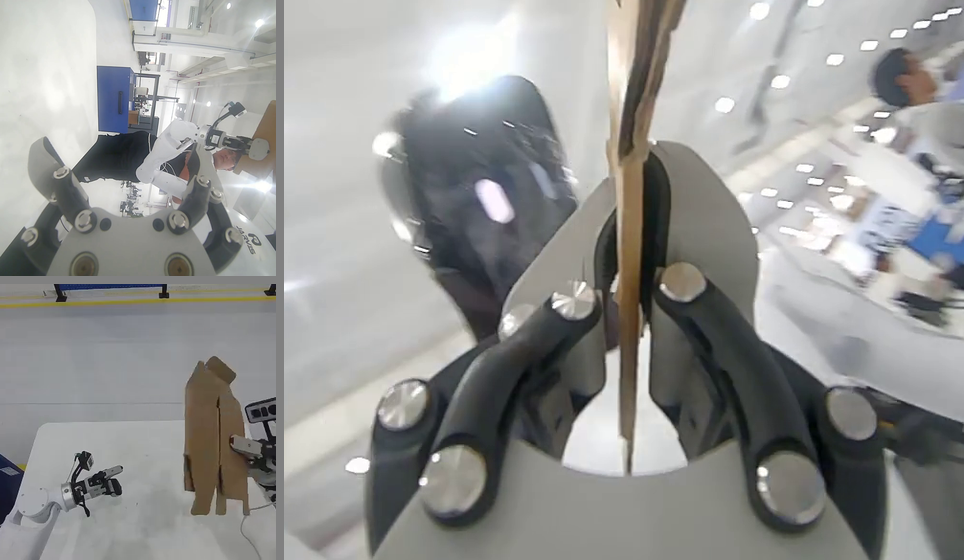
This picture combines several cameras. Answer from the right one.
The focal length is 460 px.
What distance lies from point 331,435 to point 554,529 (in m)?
6.171

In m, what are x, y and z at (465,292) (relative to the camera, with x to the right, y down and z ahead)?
(-0.124, 0.010, 0.379)

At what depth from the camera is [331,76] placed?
3.107 meters

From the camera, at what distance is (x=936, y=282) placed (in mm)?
4290

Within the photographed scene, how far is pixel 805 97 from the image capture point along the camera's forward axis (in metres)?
6.509

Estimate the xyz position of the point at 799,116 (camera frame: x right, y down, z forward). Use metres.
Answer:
(2.801, -2.489, 6.712)

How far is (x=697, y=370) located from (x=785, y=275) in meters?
0.451

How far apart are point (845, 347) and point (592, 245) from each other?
48.8cm

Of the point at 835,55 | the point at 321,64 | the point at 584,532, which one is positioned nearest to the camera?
the point at 584,532

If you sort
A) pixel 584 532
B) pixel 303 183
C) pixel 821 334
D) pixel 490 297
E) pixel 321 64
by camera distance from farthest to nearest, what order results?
1. pixel 303 183
2. pixel 321 64
3. pixel 821 334
4. pixel 490 297
5. pixel 584 532

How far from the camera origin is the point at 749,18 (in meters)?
4.916

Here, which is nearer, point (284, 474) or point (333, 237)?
point (333, 237)

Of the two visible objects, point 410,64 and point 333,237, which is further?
point 333,237

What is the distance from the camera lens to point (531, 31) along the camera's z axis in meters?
3.592

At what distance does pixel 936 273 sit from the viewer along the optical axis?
430.6 centimetres

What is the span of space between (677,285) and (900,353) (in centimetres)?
53.2

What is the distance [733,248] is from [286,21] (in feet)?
12.954

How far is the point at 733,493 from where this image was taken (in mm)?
65

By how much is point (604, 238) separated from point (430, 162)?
28.8cm

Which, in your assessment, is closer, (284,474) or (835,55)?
(284,474)

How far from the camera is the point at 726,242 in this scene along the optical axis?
101 millimetres

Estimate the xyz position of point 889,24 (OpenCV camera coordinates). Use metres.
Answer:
(4.112, -3.793, 6.228)

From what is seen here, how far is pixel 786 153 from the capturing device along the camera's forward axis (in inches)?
257.59
